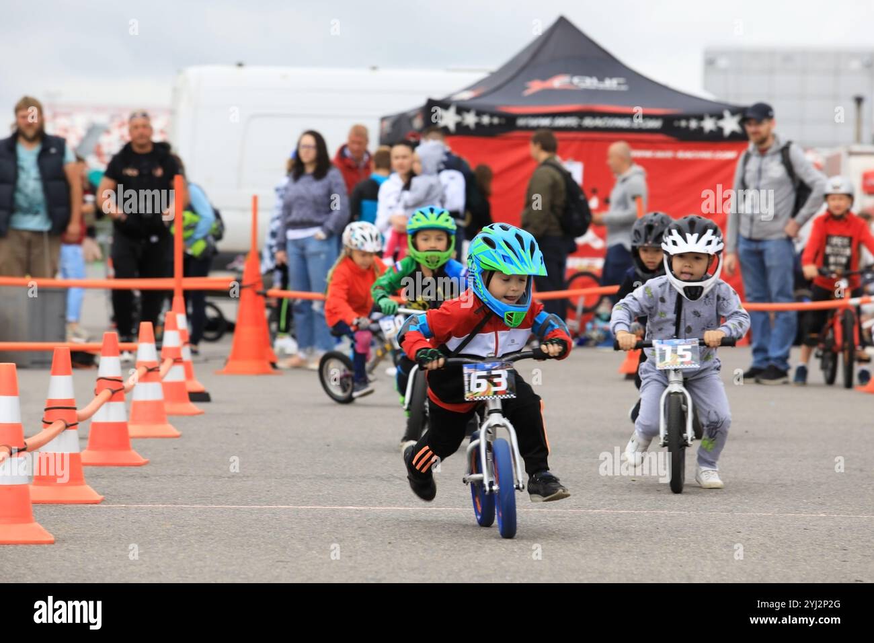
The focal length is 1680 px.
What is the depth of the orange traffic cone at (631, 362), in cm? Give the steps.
Opposite edges: (637, 349), (623, 378)
Actual size ~ 30.2 cm
Size in pixels = sqrt((637 - 623)**2 + (378 - 349)**2) = 32 px
Distance from the camera = focal length * actual size / size in pixels = 1680 * 30.2 / 32 = 1585.5 cm
